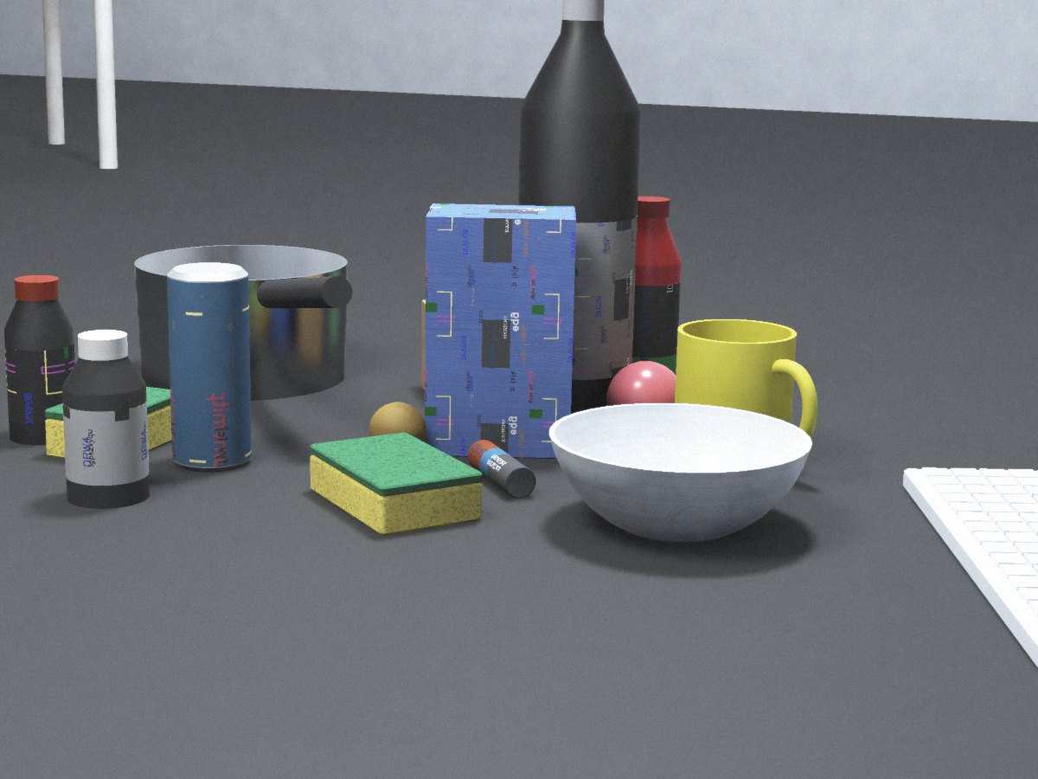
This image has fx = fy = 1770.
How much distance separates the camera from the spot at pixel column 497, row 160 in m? 3.01
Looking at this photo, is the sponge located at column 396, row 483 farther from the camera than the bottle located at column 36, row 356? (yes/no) no
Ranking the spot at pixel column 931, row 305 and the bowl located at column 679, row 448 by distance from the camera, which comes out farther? spot at pixel column 931, row 305
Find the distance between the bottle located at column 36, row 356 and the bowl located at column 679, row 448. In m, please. 0.45
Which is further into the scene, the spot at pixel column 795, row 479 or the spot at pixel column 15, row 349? spot at pixel column 15, row 349
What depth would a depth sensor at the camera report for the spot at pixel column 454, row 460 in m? 1.11
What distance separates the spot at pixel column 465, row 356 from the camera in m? 1.21
